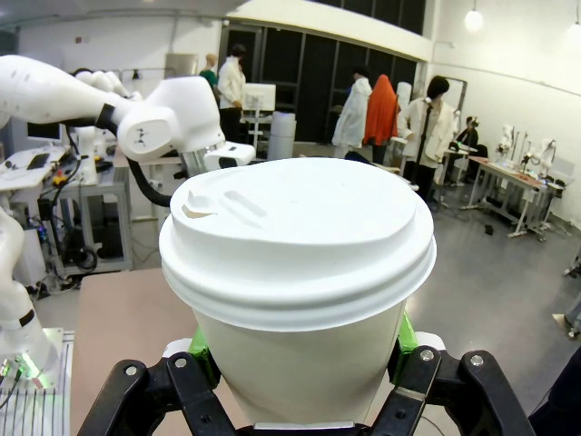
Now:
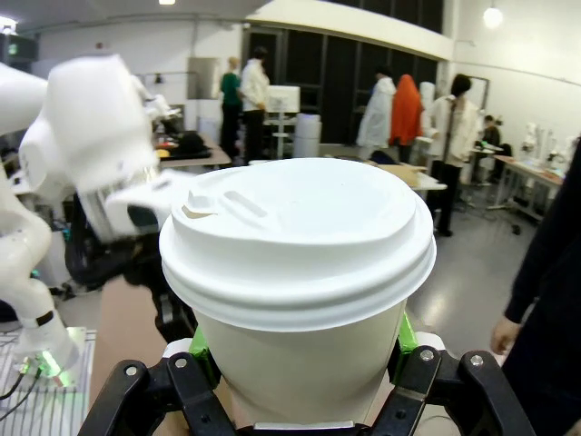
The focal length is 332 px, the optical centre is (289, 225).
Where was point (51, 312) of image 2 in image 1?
[31, 313]
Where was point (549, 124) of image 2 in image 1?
[525, 127]
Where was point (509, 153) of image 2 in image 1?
[484, 154]
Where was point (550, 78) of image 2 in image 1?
[528, 82]
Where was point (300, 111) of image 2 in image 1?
[276, 109]
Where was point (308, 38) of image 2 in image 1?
[286, 36]
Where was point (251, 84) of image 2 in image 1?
[228, 82]
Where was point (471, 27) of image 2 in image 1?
[451, 29]
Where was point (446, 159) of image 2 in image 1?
[420, 160]
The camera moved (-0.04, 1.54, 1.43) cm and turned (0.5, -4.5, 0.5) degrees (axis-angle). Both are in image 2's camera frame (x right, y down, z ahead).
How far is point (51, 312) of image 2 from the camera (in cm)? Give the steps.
Same point in image 1: (31, 313)
Lens distortion: too large to triangulate
Depth ≈ 64.7 cm
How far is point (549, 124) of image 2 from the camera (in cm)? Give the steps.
Same point in image 1: (525, 127)
Lens distortion: too large to triangulate
Depth ≈ 433.8 cm
